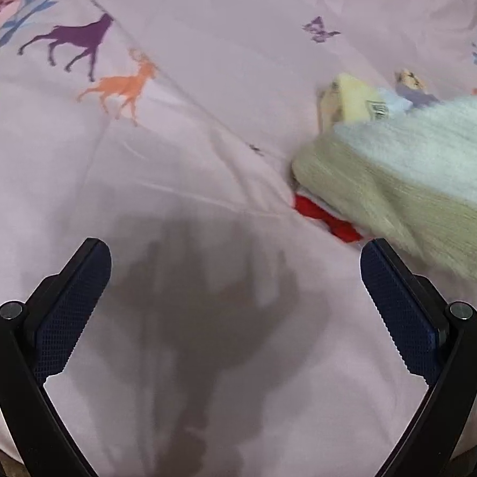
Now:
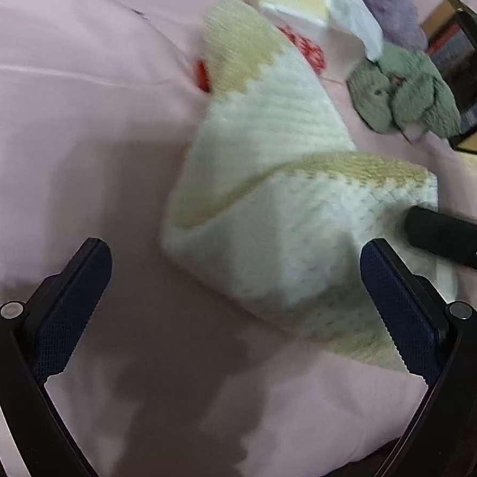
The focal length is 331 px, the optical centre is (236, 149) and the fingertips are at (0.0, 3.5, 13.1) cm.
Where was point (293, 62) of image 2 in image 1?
[382, 206]
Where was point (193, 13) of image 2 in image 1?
[294, 149]
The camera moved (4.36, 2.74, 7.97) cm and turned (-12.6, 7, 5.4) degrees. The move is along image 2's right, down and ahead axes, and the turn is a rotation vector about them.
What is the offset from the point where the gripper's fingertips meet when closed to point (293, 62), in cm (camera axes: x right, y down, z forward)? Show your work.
Match in image 1: (382, 206)
Lens distortion: too large to triangulate
Depth ≈ 14.7 cm
Right of the camera ≈ 2.6 cm
Down from the camera ≈ -4.0 cm
Offset = (right, down, depth) − fingertips = (2.6, -4.0, 14.7) − (0.0, 3.5, 13.1) = (2.6, -7.5, 1.6) cm
Between the fingers? no
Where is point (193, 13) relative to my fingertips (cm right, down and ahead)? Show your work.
Match in image 1: (294, 149)
Lens distortion: too large to triangulate
Depth ≈ 22.1 cm
Right of the camera ≈ -3.1 cm
Down from the camera ≈ -9.7 cm
Offset = (right, down, depth) − fingertips = (-3.1, -9.7, 22.1) − (0.0, 3.5, 13.1) = (-3.1, -13.2, 9.0) cm
Between the fingers? no
